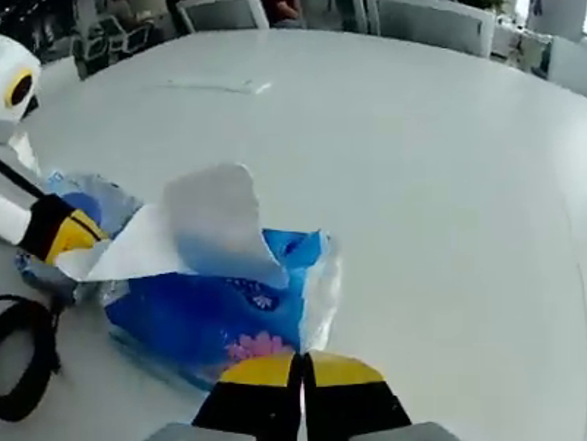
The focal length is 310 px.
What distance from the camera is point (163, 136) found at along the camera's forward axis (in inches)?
15.50

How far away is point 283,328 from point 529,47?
3188mm

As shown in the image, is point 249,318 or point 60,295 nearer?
point 249,318

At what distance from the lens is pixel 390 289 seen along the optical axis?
0.209 metres

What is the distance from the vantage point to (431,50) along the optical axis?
2.453 ft

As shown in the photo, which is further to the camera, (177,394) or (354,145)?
(354,145)

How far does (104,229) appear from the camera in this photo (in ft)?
0.808

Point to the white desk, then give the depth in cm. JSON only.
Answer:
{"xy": [458, 194], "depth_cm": 27.9}

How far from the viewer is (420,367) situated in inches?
6.51

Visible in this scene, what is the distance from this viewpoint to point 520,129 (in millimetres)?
387

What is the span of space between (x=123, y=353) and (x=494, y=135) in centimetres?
49.9

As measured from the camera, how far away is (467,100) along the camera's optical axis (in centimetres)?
46.1

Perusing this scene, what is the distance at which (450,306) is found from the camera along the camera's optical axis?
0.634ft

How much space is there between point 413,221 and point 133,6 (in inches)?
191.54

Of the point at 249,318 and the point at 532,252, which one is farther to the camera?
the point at 532,252

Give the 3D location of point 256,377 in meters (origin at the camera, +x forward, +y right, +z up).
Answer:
(0.088, -0.012, -0.049)

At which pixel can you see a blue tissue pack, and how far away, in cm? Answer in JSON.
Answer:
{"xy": [226, 309], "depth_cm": 13.7}

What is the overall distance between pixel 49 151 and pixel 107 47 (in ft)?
13.590

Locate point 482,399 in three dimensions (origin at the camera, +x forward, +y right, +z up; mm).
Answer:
(143, 117, -112)
